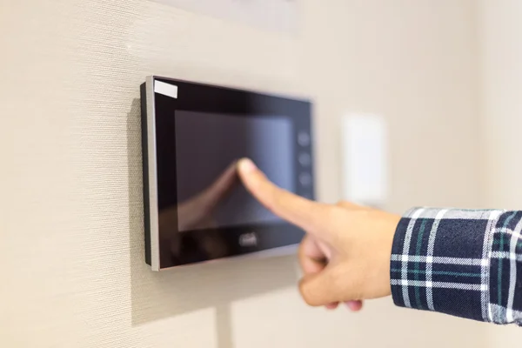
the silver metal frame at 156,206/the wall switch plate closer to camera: The silver metal frame.
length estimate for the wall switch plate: 110 mm.
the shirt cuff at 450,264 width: 118 mm.
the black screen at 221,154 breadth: 124 mm.
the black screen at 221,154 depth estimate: 761 mm.
